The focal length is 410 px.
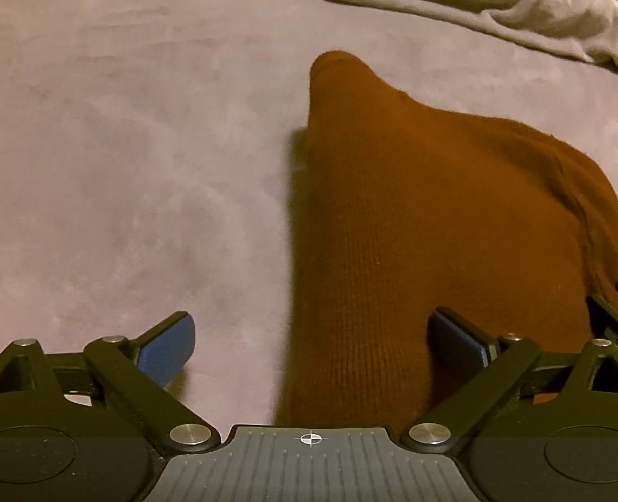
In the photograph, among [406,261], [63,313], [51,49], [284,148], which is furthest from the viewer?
[51,49]

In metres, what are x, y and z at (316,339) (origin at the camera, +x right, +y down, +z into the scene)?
(0.003, 0.032, 0.145)

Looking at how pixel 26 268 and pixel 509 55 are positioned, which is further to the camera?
pixel 509 55

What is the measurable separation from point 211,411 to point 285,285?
0.245 ft

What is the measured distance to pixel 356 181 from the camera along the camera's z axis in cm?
17.6

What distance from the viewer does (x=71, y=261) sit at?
0.200m

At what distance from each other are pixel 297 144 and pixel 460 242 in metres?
0.143

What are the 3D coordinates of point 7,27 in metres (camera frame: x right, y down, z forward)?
(-0.359, -0.253, 0.324)

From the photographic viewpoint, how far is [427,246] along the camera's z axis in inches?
6.33

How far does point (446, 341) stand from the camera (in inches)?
4.92

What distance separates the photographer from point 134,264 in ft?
0.675

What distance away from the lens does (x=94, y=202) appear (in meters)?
0.223

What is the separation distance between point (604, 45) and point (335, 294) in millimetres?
576

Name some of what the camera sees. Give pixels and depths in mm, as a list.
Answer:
- bed [65,185]: 226 mm
- rust sweater [418,213]: 168 mm

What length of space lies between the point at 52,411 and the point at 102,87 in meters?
0.297

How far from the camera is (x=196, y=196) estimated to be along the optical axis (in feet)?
0.769

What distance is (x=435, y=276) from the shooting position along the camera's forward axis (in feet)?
0.504

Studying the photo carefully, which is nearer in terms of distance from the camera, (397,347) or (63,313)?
(397,347)
